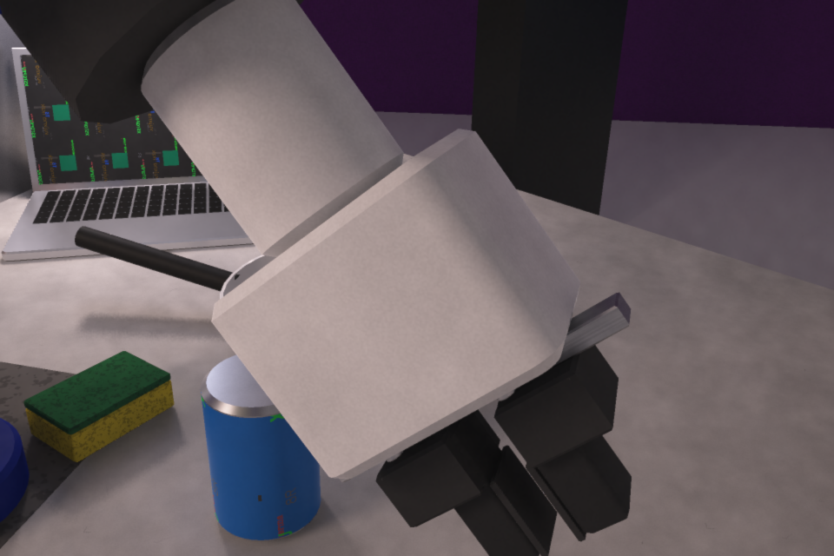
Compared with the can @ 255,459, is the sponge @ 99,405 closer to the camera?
no

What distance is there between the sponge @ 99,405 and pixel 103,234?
Just about 25.1 cm.

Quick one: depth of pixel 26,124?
Somewhere near 105.7 cm.

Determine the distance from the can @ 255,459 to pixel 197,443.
Best guess: 14.7 cm.

